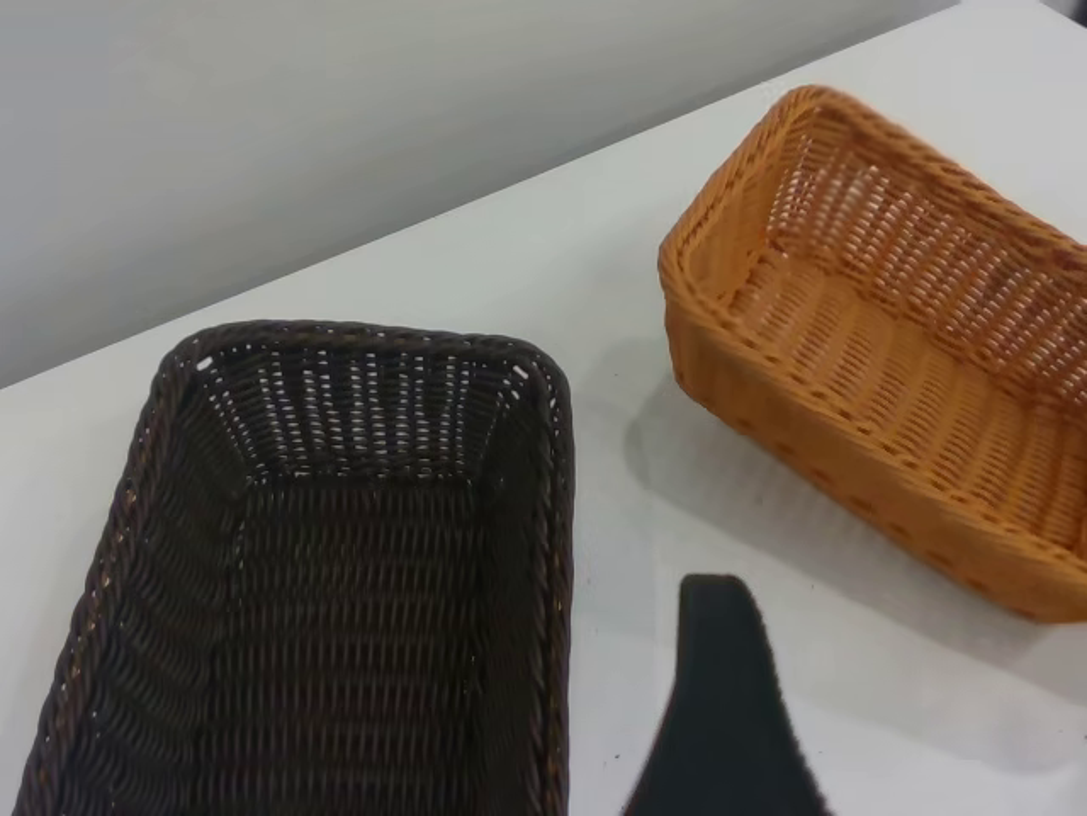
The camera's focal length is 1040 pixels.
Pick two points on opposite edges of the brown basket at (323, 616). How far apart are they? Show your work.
Real span ≈ 20.0 cm
Opposite edges: (91, 567), (572, 575)
Span in the image = √((572 − 91)² + (575 − 567)²) = 481 px
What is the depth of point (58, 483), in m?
0.594
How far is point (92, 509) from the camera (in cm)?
58.3
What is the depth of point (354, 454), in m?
0.586
